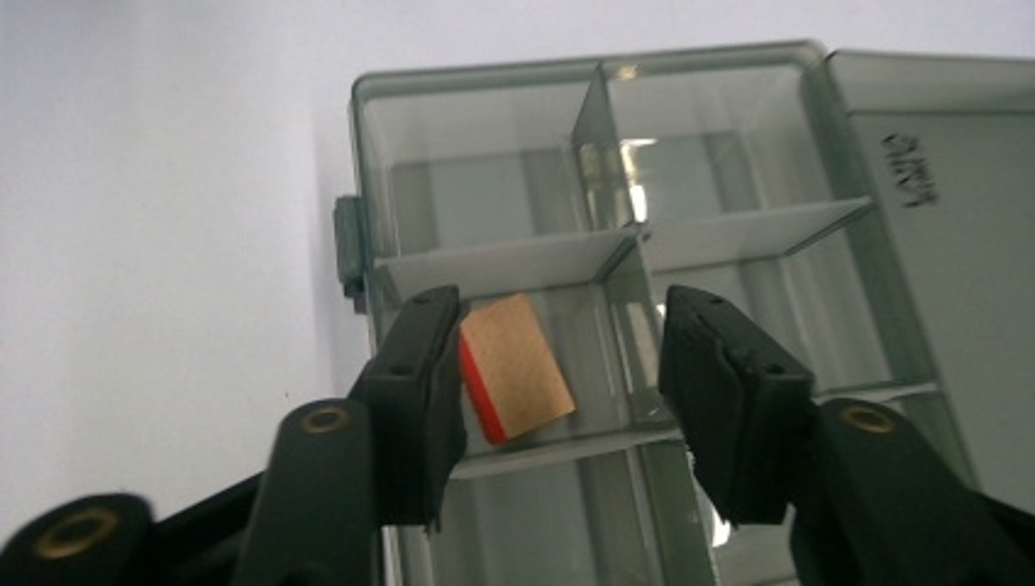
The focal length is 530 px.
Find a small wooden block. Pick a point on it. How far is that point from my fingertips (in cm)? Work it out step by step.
Where the fingertips would meet: pixel (558, 323), depth: about 11.2 cm
Small wooden block: pixel (518, 394), depth: about 14.1 cm
Ahead = object depth - fingertip depth = 14.1 - 11.2 = 2.9 cm
Right of the fingertips: about -0.8 cm
Down from the fingertips: about 2.0 cm
Distance = sqrt(ahead^2 + right^2 + down^2) = sqrt(2.9^2 + (-0.8)^2 + 2.0^2) = 3.6 cm
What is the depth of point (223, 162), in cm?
16.7
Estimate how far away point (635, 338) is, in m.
0.15
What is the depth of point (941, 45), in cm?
20.7
